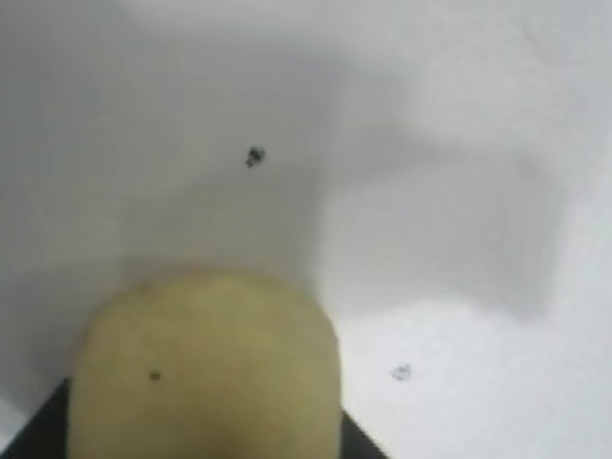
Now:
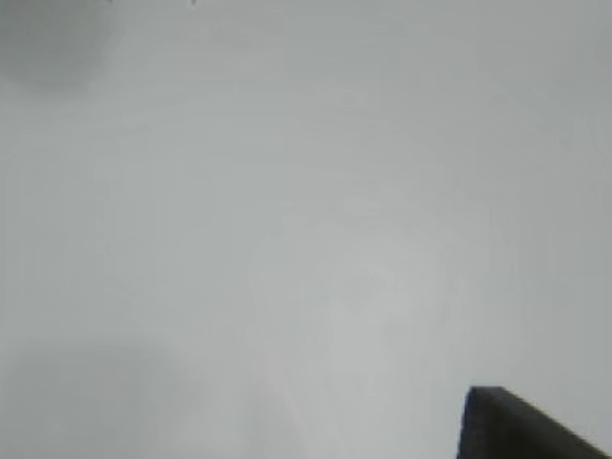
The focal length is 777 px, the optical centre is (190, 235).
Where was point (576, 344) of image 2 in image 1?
out of view
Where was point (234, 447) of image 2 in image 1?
out of view
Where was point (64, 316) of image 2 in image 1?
out of view
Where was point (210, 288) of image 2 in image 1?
out of view
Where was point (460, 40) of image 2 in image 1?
out of view
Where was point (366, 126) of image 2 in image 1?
out of view
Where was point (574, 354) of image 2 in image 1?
out of view
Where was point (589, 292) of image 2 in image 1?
out of view
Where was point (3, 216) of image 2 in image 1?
out of view
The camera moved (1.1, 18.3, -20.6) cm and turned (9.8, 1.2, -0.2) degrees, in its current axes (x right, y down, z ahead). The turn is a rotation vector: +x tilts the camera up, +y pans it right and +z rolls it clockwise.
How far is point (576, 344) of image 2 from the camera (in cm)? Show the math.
In image 1: out of view, so can't triangulate
Depth by eye ≈ 35.8 cm
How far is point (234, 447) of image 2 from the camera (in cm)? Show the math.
In image 1: out of view, so can't triangulate
Depth by eye ≈ 36.0 cm
